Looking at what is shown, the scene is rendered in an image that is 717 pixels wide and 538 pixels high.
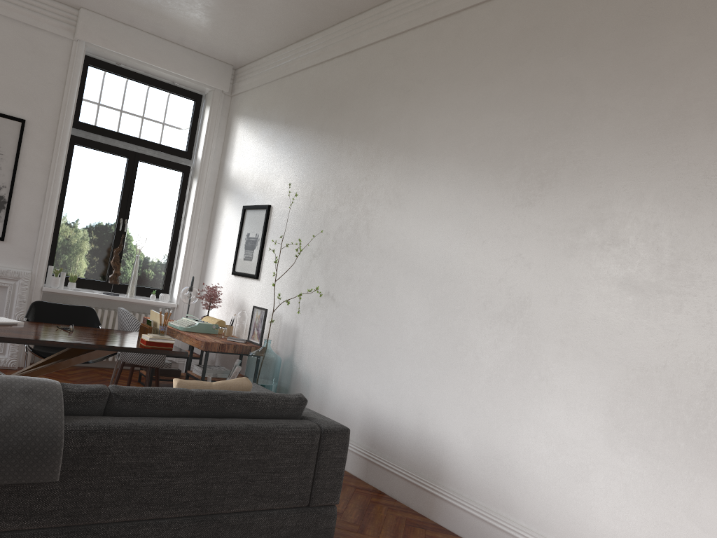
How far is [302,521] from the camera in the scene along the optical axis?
3415 millimetres

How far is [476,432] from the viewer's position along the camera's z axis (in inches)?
157

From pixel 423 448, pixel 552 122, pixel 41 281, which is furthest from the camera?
pixel 41 281

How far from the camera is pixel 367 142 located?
5437mm

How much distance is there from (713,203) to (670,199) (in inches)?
8.5

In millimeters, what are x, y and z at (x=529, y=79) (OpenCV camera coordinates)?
(1123, -1332, 4073)

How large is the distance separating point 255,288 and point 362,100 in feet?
7.68

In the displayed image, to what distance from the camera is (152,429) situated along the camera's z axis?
290 centimetres

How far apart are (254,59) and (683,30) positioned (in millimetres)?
5357

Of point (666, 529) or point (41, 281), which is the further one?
point (41, 281)

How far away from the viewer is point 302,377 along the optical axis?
5731mm

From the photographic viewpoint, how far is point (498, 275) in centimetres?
404

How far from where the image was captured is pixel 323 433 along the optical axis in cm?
346

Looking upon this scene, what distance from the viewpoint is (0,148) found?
6.55 m

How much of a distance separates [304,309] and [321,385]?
79 centimetres

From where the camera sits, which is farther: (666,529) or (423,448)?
(423,448)

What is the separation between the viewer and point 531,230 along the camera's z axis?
3.89 meters

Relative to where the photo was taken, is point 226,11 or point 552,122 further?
point 226,11

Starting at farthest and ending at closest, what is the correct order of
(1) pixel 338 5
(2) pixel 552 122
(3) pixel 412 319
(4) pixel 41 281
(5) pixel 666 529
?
(4) pixel 41 281 > (1) pixel 338 5 > (3) pixel 412 319 > (2) pixel 552 122 > (5) pixel 666 529

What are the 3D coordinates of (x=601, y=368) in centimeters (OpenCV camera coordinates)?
(132, 47, 337)

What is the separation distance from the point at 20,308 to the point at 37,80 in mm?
2474

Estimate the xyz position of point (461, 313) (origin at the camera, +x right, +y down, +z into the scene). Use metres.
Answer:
(0.70, 0.21, 4.26)

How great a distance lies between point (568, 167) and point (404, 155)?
62.7 inches
